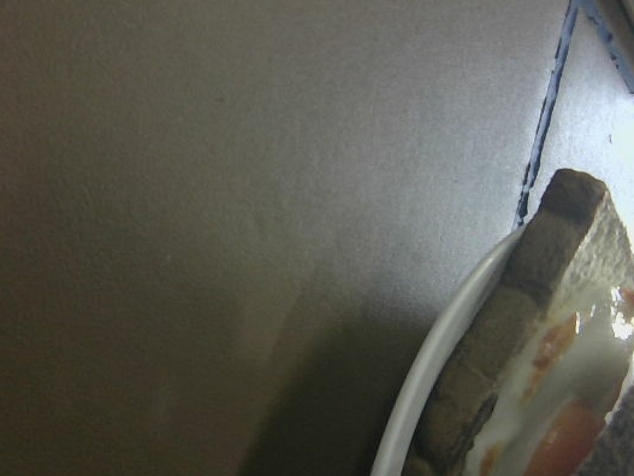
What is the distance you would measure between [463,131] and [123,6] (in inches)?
5.15

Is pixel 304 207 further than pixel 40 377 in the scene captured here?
Yes

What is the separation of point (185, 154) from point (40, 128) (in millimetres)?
31

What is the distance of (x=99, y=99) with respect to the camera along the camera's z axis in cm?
11.8

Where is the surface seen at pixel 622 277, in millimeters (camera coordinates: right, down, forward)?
(105, 14, 188)

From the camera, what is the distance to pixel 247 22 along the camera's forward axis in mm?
140

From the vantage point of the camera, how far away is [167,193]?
0.428 ft

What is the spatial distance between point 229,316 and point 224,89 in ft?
0.186

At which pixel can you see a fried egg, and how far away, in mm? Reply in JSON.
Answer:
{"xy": [560, 434], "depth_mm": 160}

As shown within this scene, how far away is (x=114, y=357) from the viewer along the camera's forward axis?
0.126 m

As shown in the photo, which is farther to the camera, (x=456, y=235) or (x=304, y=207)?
(x=456, y=235)

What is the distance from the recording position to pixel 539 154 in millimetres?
252

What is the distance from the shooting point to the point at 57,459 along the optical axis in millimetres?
120

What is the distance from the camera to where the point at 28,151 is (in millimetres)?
110

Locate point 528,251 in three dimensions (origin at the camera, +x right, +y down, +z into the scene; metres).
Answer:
(0.063, 0.004, 0.165)

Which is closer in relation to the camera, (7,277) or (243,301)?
(7,277)

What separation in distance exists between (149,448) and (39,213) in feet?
0.198

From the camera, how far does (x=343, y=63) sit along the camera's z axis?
6.43 inches
